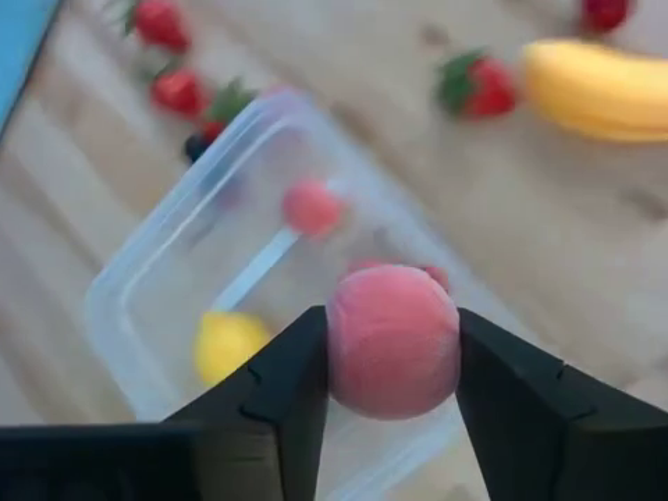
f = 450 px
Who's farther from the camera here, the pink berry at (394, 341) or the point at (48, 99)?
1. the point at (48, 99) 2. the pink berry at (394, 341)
1. the point at (48, 99)
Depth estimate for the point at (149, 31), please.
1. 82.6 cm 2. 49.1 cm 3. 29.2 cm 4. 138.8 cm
3. 29.2 cm
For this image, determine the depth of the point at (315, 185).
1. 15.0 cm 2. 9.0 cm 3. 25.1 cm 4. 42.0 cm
3. 25.1 cm
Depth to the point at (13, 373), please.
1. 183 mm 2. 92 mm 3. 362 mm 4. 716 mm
3. 362 mm
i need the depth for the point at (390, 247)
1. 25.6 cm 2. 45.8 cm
1. 25.6 cm
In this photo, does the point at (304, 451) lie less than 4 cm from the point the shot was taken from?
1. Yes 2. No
2. No
